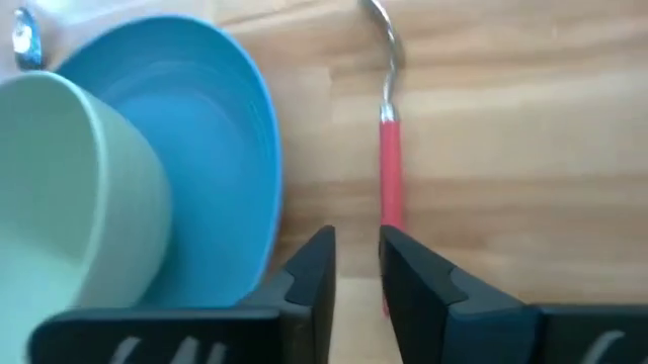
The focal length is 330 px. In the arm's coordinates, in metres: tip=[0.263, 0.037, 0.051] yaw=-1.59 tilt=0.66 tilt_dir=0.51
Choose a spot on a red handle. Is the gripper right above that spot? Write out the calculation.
Red handle: at (390, 166)
Going straight down, the gripper lands at: (397, 242)
Error right in the picture ≈ -0.001 m
Error up in the picture ≈ 0.040 m
Picture right, in the arm's axes = (cos(yaw), sin(yaw)) = (cos(-1.59), sin(-1.59)) = (-0.019, -1.000)
Picture up, in the arm's axes = (-sin(yaw), cos(yaw)) = (1.000, -0.019)
Move = error right × picture right + error up × picture up = -0.001 × (-0.019, -1.000) + 0.040 × (1.000, -0.019) = (0.040, 0.000) m
Target = tip + move = (0.263, 0.037) + (0.040, 0.000) = (0.303, 0.037) m
Distance to move = √(0.040² + 0.000²) = 0.040 m
Lined up (within 0.02 m)? 0.040 ≥ 0.02, so no
